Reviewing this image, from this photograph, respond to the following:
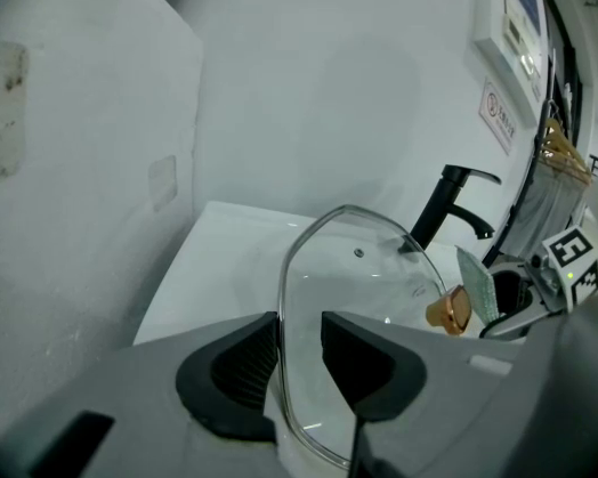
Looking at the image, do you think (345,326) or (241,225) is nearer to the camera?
(345,326)

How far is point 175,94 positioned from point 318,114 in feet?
0.645

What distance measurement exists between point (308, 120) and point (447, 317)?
29.3 cm

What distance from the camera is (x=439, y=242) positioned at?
1.290ft

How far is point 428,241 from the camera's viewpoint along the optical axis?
264mm

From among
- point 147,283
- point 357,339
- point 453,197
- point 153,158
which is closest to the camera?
point 357,339

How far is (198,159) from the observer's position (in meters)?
0.238

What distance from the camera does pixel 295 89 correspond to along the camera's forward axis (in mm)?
200

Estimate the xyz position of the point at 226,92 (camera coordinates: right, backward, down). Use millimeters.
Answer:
(-105, -188, -209)

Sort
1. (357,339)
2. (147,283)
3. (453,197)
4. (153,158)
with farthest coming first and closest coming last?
(453,197) > (147,283) > (153,158) > (357,339)

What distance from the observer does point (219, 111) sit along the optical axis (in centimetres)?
20.2

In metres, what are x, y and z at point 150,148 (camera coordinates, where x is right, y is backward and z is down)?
(-0.147, -0.124, -0.087)

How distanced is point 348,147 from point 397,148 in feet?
0.323

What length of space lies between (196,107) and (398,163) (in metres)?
0.352

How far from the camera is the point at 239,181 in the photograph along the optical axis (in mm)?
270

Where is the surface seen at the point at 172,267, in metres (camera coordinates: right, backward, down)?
(-0.118, -0.140, 0.028)

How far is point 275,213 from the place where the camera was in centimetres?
26.9

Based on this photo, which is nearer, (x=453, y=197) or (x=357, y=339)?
(x=357, y=339)

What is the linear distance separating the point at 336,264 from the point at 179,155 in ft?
0.849

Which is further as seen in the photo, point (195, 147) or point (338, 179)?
point (338, 179)

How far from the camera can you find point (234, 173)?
261 mm

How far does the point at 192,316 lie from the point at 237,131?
0.812ft

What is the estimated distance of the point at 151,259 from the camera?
0.163 meters
